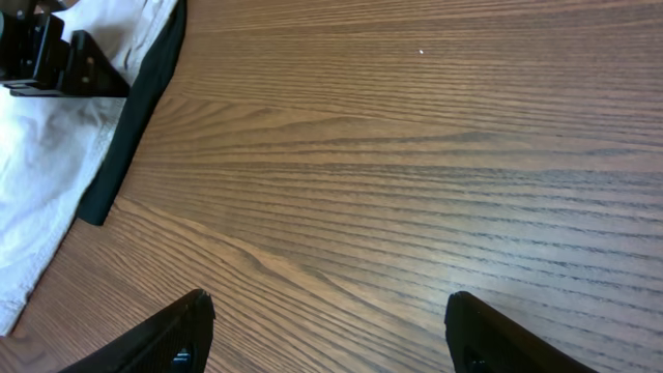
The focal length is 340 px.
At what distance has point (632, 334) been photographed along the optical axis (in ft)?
0.52

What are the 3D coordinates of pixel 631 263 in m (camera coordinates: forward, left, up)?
(0.166, -0.151, -0.039)

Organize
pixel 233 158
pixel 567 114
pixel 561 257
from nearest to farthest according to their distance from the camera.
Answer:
pixel 561 257 < pixel 567 114 < pixel 233 158

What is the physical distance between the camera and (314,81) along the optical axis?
298mm

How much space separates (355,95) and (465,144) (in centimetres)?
9.7

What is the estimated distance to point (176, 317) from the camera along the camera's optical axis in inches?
2.93

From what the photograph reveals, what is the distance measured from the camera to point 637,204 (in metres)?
0.17

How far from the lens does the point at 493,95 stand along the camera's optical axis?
225mm

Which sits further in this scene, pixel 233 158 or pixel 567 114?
pixel 233 158

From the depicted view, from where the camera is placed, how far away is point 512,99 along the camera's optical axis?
219 mm

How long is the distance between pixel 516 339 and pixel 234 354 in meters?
0.22

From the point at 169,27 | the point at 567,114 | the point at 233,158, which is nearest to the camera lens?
the point at 567,114

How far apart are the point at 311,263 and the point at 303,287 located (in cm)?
1.7

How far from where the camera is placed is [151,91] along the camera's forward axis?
396 millimetres

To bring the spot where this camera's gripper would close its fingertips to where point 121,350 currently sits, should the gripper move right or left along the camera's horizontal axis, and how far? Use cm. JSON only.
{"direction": "left", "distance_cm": 3.7}

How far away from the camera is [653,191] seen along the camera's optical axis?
0.17m

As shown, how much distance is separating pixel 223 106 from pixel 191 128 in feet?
0.14

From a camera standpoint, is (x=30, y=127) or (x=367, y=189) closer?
(x=367, y=189)

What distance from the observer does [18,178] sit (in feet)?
1.33

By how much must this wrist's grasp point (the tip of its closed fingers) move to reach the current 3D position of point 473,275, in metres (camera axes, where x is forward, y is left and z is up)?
(0.099, -0.084, -0.017)

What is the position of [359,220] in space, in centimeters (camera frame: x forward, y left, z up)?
(23.5, -2.2, -2.5)

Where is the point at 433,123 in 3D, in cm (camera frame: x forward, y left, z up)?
(23.6, -7.4, 4.3)

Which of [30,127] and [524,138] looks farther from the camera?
[30,127]

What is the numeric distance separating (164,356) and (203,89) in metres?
0.34

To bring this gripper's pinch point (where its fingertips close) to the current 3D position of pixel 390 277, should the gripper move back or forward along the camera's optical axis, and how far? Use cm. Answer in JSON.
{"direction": "forward", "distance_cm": 11.9}

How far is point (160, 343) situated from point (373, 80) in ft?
0.81

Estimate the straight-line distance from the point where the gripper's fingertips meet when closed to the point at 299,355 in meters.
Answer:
0.15
